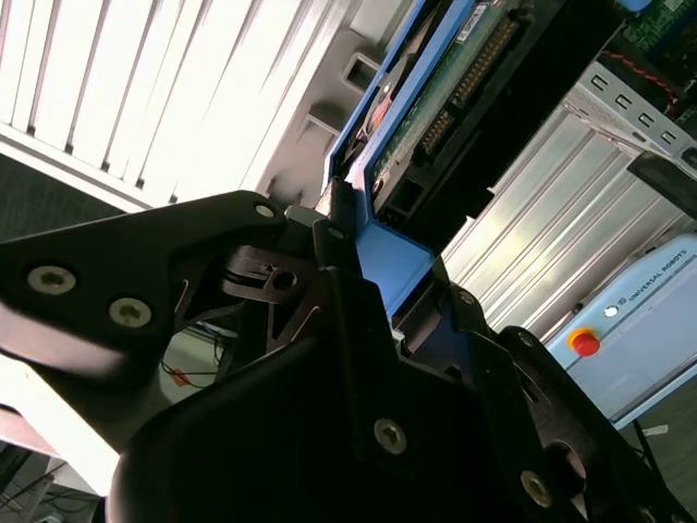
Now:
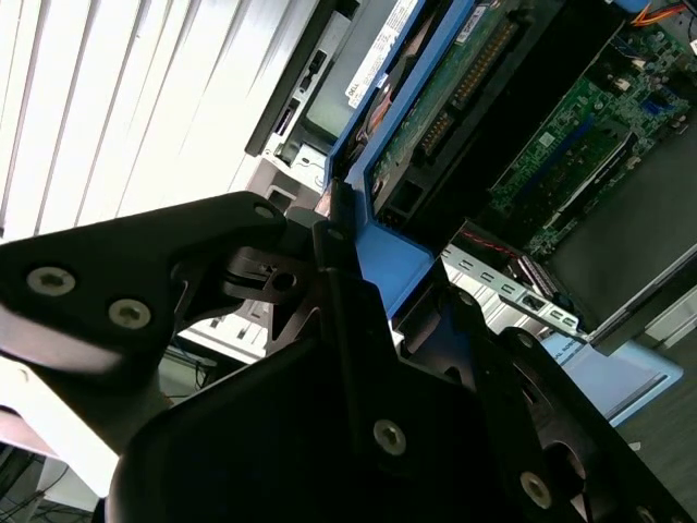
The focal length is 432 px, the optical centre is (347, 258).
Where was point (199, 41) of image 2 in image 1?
out of view
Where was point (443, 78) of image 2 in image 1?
moved
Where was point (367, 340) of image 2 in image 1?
on the gripper
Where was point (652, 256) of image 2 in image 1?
out of view
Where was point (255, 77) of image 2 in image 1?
out of view
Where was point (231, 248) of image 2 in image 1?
on the gripper
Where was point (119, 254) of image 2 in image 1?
on the gripper
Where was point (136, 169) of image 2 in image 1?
[192, 46]
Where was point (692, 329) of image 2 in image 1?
out of view
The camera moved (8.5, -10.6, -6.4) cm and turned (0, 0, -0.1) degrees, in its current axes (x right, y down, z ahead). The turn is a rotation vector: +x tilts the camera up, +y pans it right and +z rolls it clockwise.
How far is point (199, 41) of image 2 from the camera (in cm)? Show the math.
Match in image 1: out of view, so can't triangulate
Estimated depth ~ 41.0 cm
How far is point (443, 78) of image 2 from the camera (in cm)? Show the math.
Match in image 1: it moved, so can't triangulate
Estimated depth ~ 13.4 cm
